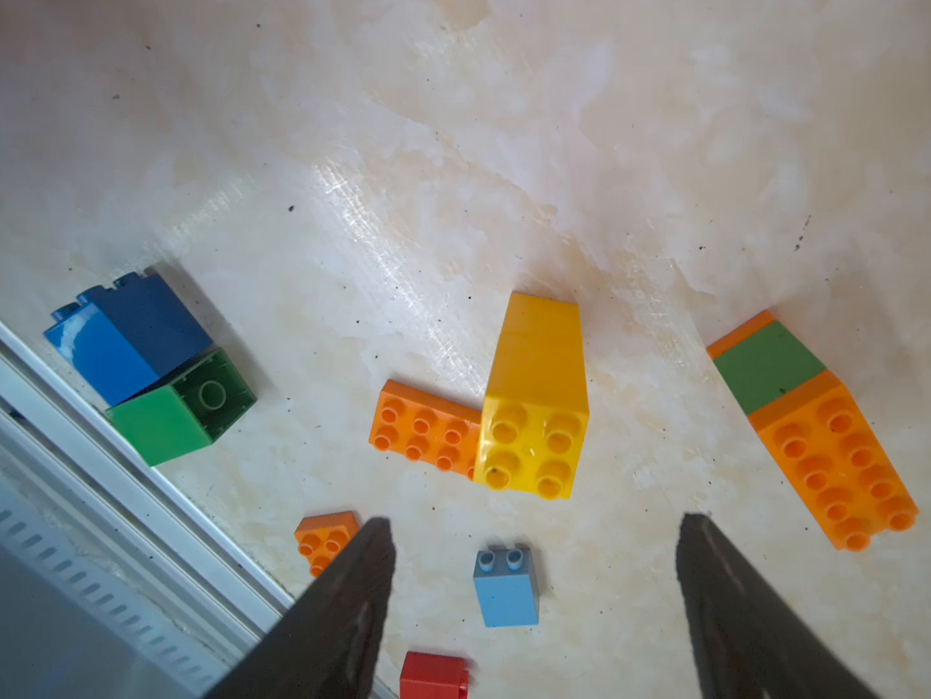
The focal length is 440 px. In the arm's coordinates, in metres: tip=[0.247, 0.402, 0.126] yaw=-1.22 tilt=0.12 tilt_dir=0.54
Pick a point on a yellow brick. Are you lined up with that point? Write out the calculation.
Yellow brick: at (535, 416)
Spot straight below the gripper: (536, 431)
Offset right in the picture ≈ -0.001 m
Offset up in the picture ≈ 0.004 m
Picture right, in the arm's axes = (cos(yaw), sin(yaw)) = (cos(-1.22), sin(-1.22)) = (0.344, -0.939)
Picture up, in the arm's axes = (-sin(yaw), cos(yaw)) = (0.939, 0.344)
Move = offset right * picture right + offset up * picture up = -0.001 * (0.344, -0.939) + 0.004 * (0.939, 0.344) = (0.003, 0.002) m
New position = tip + move = (0.247, 0.402) + (0.003, 0.002) = (0.250, 0.404) m
Distance to move = sqrt(0.003^2 + 0.002^2) = 0.004 m
Lined up (within 0.02 m)? 0.004 < 0.02, so yes
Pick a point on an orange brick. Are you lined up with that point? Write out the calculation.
Orange brick: at (811, 427)
Spot straight below the gripper: (536, 431)
Offset right in the picture ≈ 0.094 m
Offset up in the picture ≈ -0.010 m
Picture right, in the arm's axes = (cos(yaw), sin(yaw)) = (cos(-1.22), sin(-1.22)) = (0.344, -0.939)
Picture up, in the arm's axes = (-sin(yaw), cos(yaw)) = (0.939, 0.344)
Move = offset right * picture right + offset up * picture up = 0.094 * (0.344, -0.939) + (-0.010) * (0.939, 0.344) = (0.023, -0.092) m
New position = tip + move = (0.247, 0.402) + (0.023, -0.092) = (0.270, 0.310) m
Distance to move = sqrt(0.023^2 + (-0.092)^2) = 0.095 m
Lined up (within 0.02 m)? 0.095 >= 0.02, so no
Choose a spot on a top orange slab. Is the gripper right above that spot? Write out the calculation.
Top orange slab: at (764, 318)
Spot straight below the gripper: (536, 431)
Offset right in the picture ≈ 0.100 m
Offset up in the picture ≈ 0.006 m
Picture right, in the arm's axes = (cos(yaw), sin(yaw)) = (cos(-1.22), sin(-1.22)) = (0.344, -0.939)
Picture up, in the arm's axes = (-sin(yaw), cos(yaw)) = (0.939, 0.344)
Move = offset right * picture right + offset up * picture up = 0.100 * (0.344, -0.939) + 0.006 * (0.939, 0.344) = (0.040, -0.092) m
New position = tip + move = (0.247, 0.402) + (0.040, -0.092) = (0.287, 0.310) m
Distance to move = sqrt(0.040^2 + (-0.092)^2) = 0.100 m
Lined up (within 0.02 m)? 0.100 >= 0.02, so no
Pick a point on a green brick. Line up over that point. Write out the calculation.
Green brick: at (176, 418)
Spot straight below the gripper: (536, 431)
Offset right in the picture ≈ -0.162 m
Offset up in the picture ≈ -0.035 m, ignoring height (the point only appears above the landing spot because of the viewpoint)
Picture right, in the arm's axes = (cos(yaw), sin(yaw)) = (cos(-1.22), sin(-1.22)) = (0.344, -0.939)
Picture up, in the arm's axes = (-sin(yaw), cos(yaw)) = (0.939, 0.344)
Move = offset right * picture right + offset up * picture up = -0.162 * (0.344, -0.939) + (-0.035) * (0.939, 0.344) = (-0.089, 0.140) m
New position = tip + move = (0.247, 0.402) + (-0.089, 0.140) = (0.158, 0.542) m
Distance to move = sqrt((-0.089)^2 + 0.140^2) = 0.166 m
Already lined up (within 0.02 m)? 0.166 >= 0.02, so no
